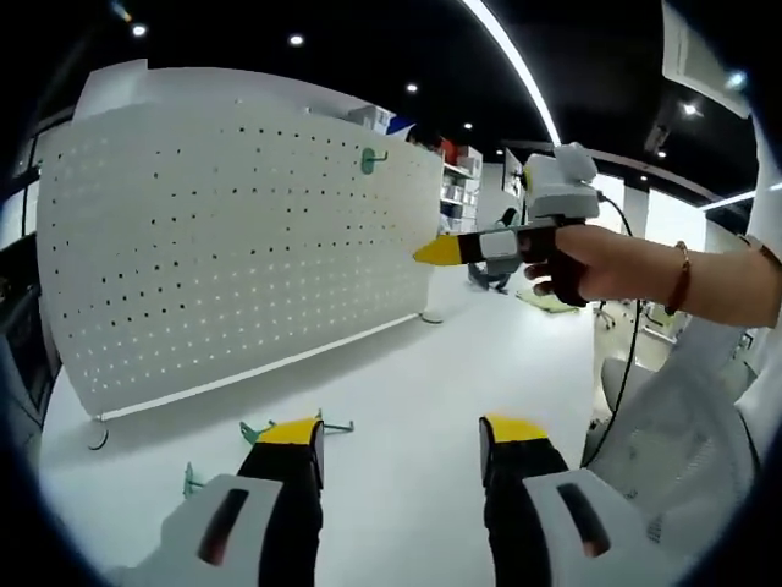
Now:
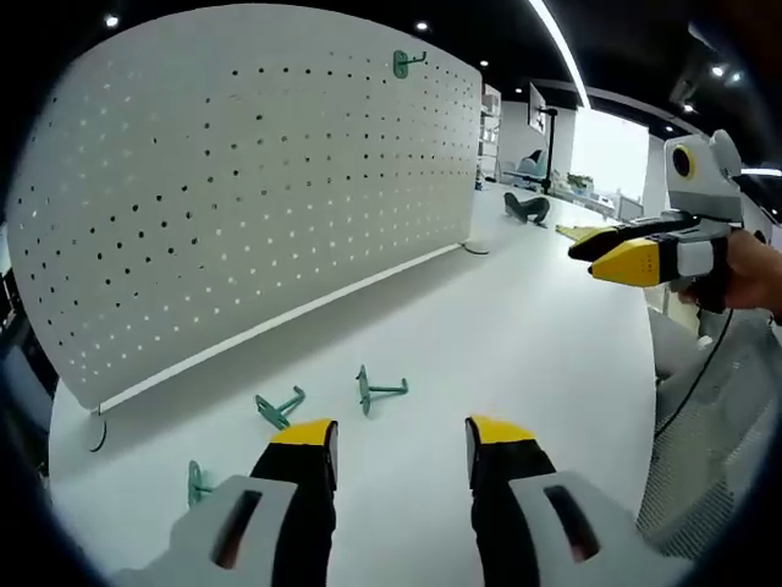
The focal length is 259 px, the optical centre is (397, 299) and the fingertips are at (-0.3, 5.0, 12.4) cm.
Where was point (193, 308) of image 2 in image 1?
[193, 352]
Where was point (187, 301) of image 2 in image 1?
[189, 346]
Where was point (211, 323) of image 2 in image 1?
[207, 365]
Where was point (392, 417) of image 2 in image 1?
[345, 450]
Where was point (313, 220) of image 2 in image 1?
[289, 294]
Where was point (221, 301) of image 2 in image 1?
[215, 350]
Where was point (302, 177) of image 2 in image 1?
[281, 260]
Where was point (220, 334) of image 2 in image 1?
[212, 375]
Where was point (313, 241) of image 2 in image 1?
[289, 311]
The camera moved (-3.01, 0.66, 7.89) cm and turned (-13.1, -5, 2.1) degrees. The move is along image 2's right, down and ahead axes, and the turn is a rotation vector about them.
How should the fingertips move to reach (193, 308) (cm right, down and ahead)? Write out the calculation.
Same point in image 1: (193, 352)
Lens distortion: too large to triangulate
Depth by eye ≈ 20.2 cm
Right of the camera ≈ -20.6 cm
Down from the camera ≈ 1.0 cm
Offset = (right, down, depth) - fingertips = (-20.6, 1.0, 20.2) - (-0.3, 5.0, 12.4) = (-20.3, -4.0, 7.8) cm
Would the fingertips close on that exact spot? no
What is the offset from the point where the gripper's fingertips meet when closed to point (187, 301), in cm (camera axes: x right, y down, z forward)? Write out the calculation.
Same point in image 1: (189, 346)
Lens distortion: too large to triangulate
Depth by eye ≈ 19.4 cm
Right of the camera ≈ -20.7 cm
Down from the camera ≈ 0.2 cm
Offset = (right, down, depth) - fingertips = (-20.7, 0.2, 19.4) - (-0.3, 5.0, 12.4) = (-20.4, -4.8, 7.0) cm
Would the fingertips close on that exact spot? no
